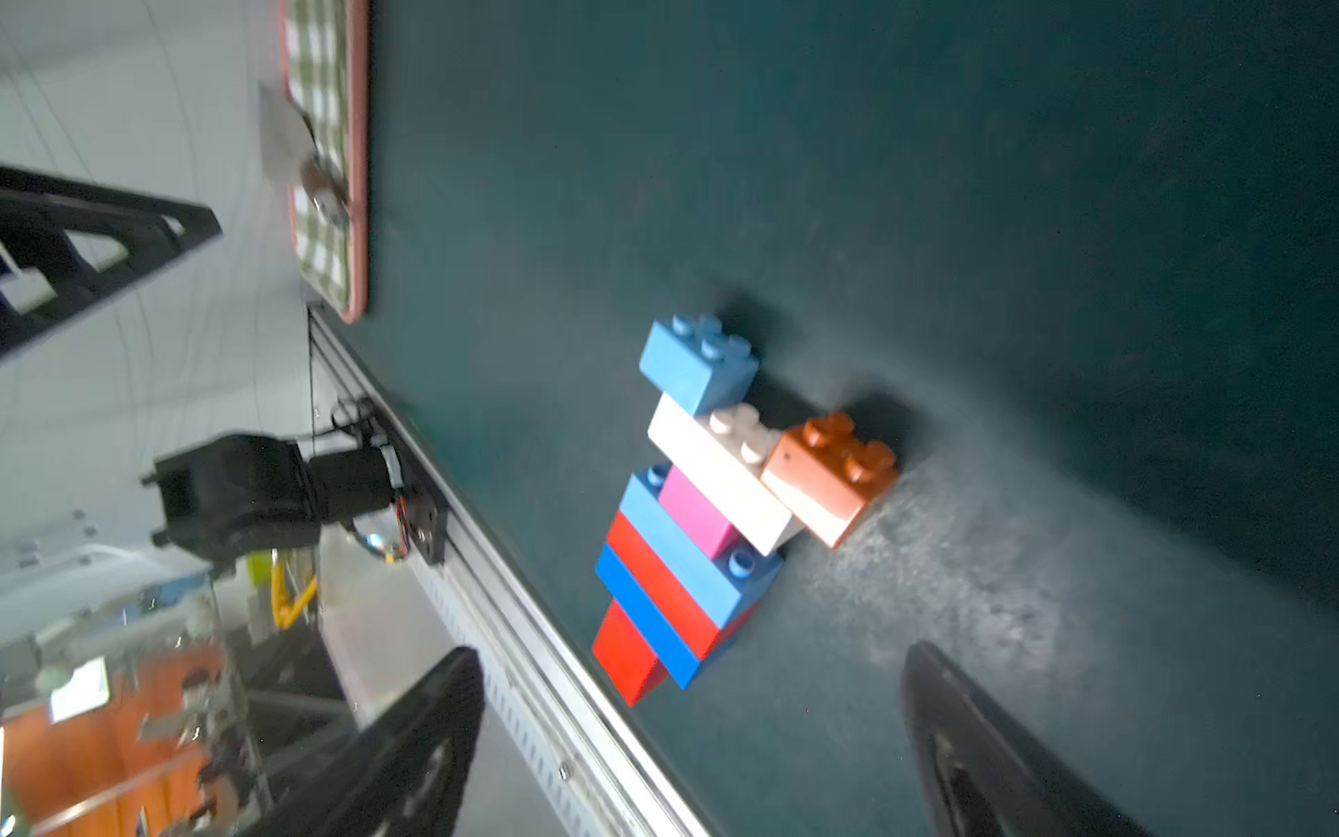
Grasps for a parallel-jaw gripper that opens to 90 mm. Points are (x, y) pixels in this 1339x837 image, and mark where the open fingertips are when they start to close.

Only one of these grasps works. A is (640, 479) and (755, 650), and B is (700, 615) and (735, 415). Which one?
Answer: A

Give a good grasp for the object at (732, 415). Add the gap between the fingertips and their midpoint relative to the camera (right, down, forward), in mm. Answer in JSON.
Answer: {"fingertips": [[652, 456], [753, 650]], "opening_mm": 90, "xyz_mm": [11, 56, 211]}

